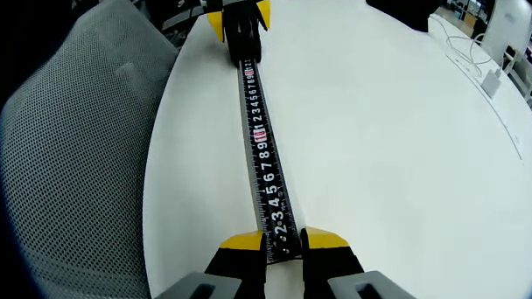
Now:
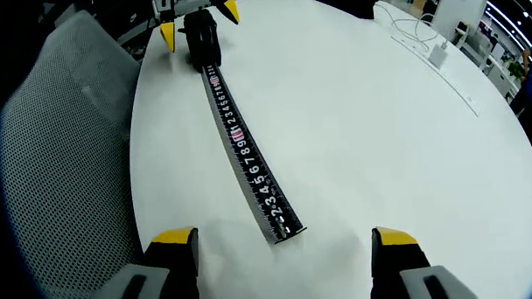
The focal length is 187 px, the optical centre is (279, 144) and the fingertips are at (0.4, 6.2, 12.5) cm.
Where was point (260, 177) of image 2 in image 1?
[273, 187]
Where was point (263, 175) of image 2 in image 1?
[277, 185]
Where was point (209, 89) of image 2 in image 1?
[242, 83]
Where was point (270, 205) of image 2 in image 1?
[276, 220]
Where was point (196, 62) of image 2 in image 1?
[233, 55]
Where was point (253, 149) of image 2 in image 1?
[272, 155]
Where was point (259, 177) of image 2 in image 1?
[272, 186]
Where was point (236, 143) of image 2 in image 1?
[256, 144]
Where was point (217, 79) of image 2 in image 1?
[252, 72]
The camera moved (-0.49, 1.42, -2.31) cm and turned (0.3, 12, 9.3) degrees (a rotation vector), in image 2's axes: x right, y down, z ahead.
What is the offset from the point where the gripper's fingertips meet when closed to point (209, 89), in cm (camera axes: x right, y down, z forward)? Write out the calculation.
Same point in image 1: (242, 83)
Lens distortion: too large to triangulate
Estimated depth ≈ 21.5 cm
Right of the camera ≈ -8.7 cm
Down from the camera ≈ -6.9 cm
From the fingertips = (right, down, depth) - fingertips = (-8.7, -6.9, 21.5) - (0.4, 6.2, 12.5) = (-9.1, -13.1, 9.0) cm
Between the fingers? no
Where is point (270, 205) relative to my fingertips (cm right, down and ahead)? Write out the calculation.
Same point in image 1: (276, 220)
Lens distortion: too large to triangulate
Estimated depth ≈ 13.3 cm
Right of the camera ≈ -0.6 cm
Down from the camera ≈ 4.5 cm
From the fingertips = (right, down, depth) - fingertips = (-0.6, 4.5, 13.3) - (0.4, 6.2, 12.5) = (-1.0, -1.7, 0.8) cm
Between the fingers? maybe
